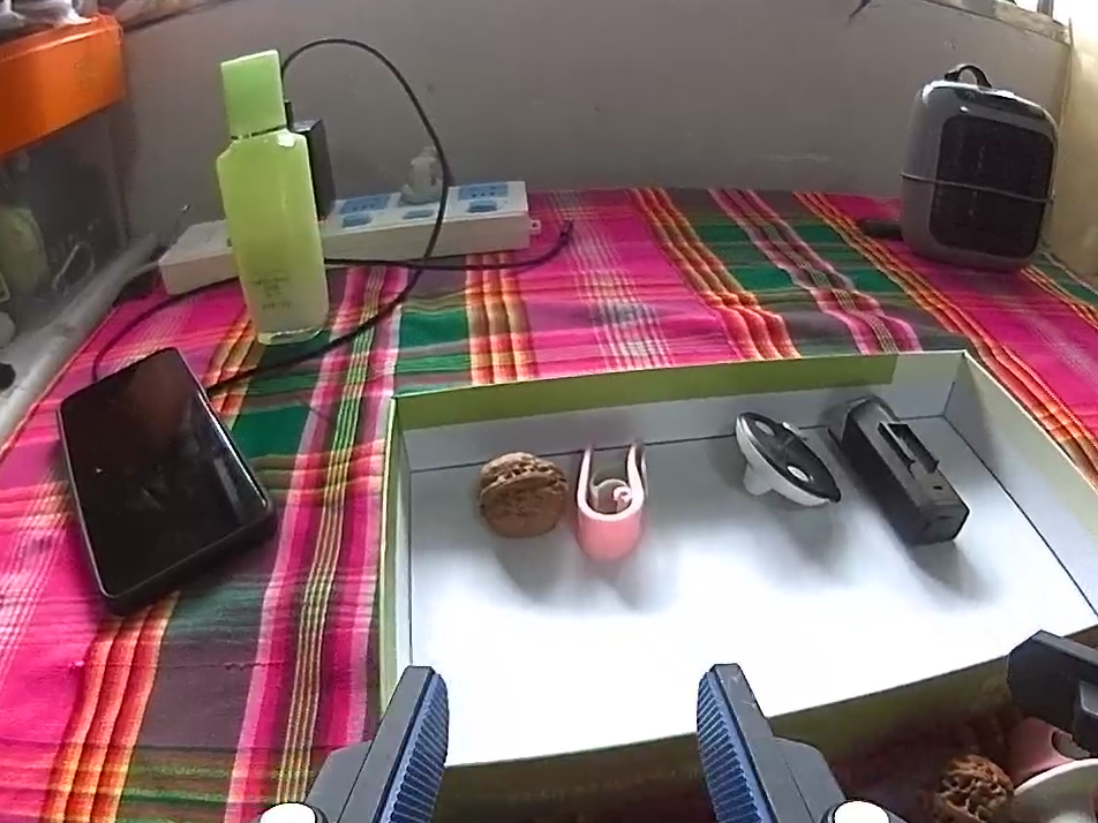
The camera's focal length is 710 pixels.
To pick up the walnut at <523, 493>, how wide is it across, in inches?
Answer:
roughly 1.1 inches
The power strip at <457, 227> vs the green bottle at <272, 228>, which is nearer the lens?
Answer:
the green bottle
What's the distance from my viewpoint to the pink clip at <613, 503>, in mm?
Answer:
roughly 241 millimetres
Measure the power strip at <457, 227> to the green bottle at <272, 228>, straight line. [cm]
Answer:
roughly 13.5 centimetres
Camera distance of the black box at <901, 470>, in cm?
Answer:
roughly 23.7 centimetres
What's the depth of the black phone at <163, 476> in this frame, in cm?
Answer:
roughly 25.5 centimetres
